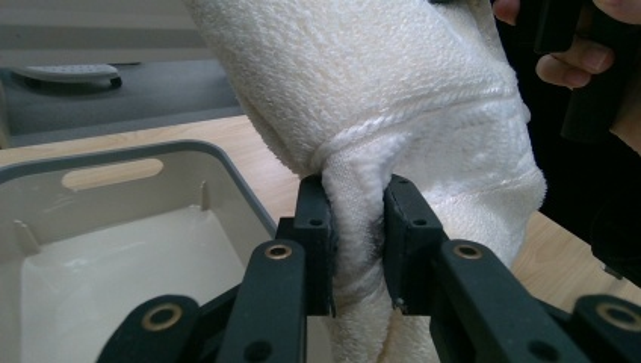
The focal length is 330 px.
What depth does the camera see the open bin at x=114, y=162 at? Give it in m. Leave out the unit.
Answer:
0.305
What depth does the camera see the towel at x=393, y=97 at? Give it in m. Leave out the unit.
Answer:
0.097
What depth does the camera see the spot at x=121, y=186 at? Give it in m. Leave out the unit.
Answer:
0.323
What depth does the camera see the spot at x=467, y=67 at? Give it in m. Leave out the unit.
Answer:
0.116
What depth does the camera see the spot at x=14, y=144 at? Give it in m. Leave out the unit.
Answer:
1.237
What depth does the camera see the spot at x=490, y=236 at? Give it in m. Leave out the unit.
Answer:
0.128
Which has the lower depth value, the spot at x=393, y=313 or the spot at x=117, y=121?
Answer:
spot at x=393, y=313
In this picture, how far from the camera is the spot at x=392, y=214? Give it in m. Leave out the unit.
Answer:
0.086
